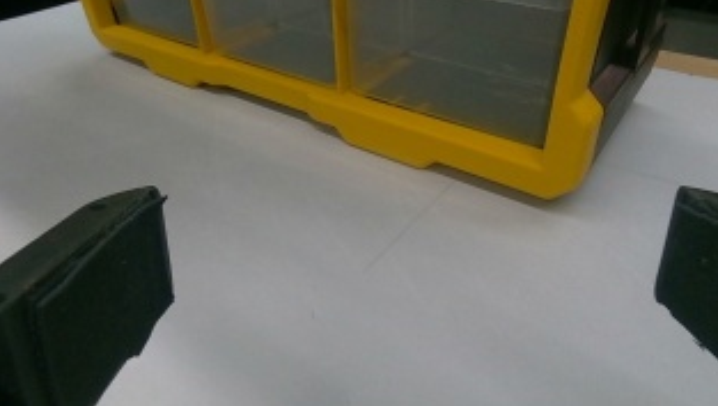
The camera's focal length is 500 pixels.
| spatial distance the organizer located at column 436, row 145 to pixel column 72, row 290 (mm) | 198 |
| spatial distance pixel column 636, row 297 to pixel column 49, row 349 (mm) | 193 |
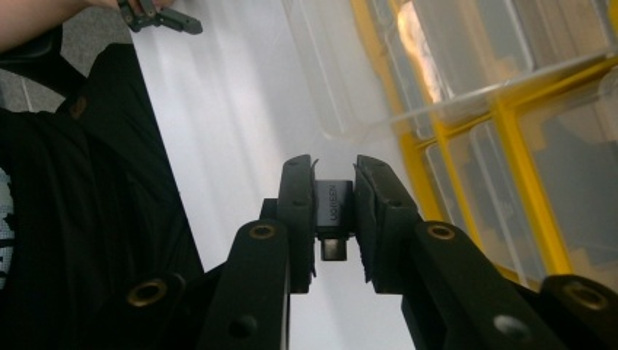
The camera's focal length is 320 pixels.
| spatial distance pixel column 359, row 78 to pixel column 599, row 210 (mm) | 303 |
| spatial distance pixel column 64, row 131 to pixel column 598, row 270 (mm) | 604 |
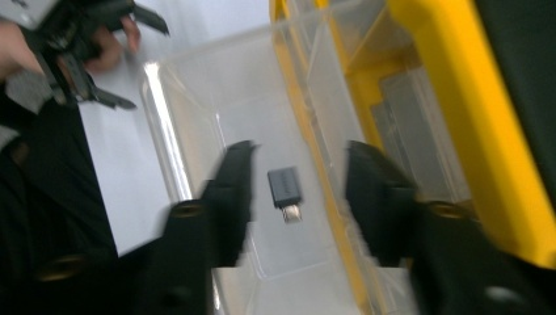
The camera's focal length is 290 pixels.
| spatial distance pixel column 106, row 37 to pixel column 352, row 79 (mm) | 308 |
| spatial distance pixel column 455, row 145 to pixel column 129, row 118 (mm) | 406 |
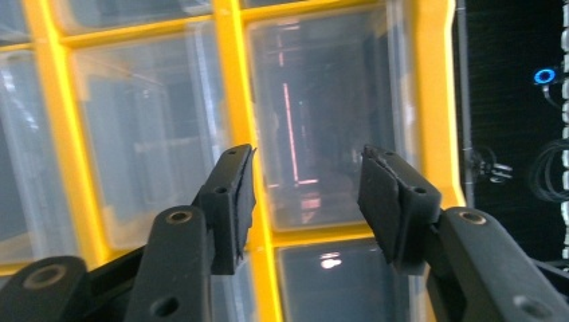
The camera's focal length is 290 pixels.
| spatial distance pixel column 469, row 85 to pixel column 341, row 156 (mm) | 2210 |
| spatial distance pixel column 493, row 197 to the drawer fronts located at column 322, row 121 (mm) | 2269 |
